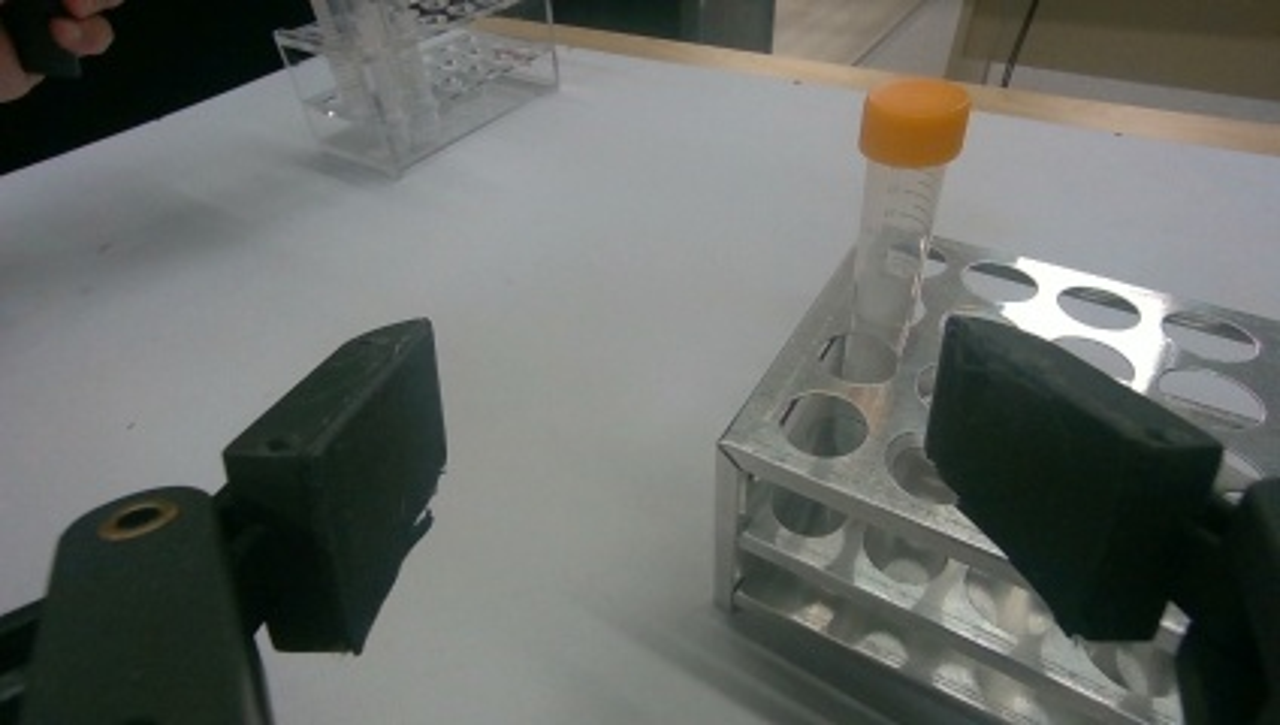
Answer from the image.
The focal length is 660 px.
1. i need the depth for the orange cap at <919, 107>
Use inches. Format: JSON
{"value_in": 5.2}
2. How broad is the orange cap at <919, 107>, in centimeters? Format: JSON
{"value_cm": 1.9}
